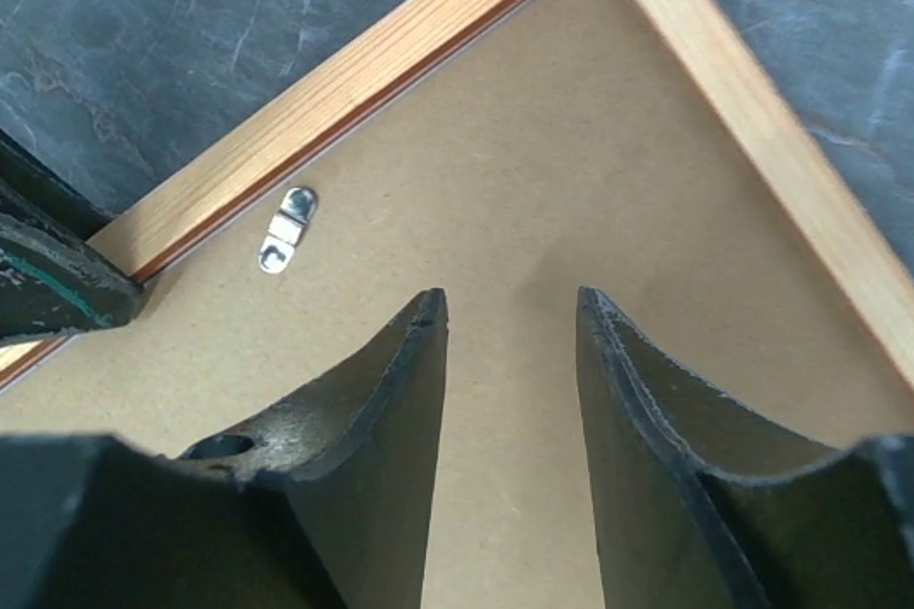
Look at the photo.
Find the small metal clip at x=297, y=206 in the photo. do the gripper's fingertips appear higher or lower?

In the photo, the gripper's fingertips appear lower than the small metal clip at x=297, y=206.

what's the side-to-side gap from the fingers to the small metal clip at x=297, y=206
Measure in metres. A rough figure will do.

0.05 metres left, roughly.

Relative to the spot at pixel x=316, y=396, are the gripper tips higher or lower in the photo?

In the photo, the gripper tips appear higher than the spot at pixel x=316, y=396.

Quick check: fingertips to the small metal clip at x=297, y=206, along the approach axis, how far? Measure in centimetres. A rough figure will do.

Close to 4 centimetres.

